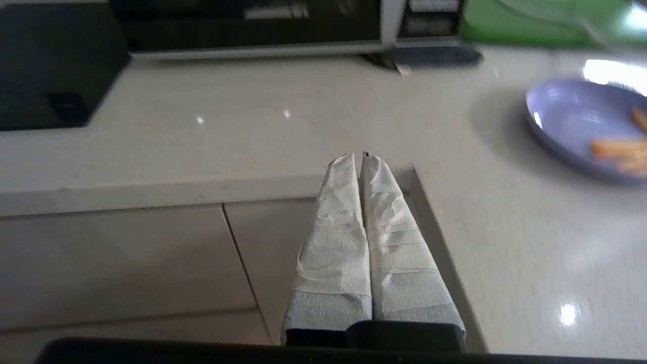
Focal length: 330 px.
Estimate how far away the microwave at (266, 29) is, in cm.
47.2
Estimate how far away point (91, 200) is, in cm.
35.0
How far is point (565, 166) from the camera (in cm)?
36.5
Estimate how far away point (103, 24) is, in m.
0.60
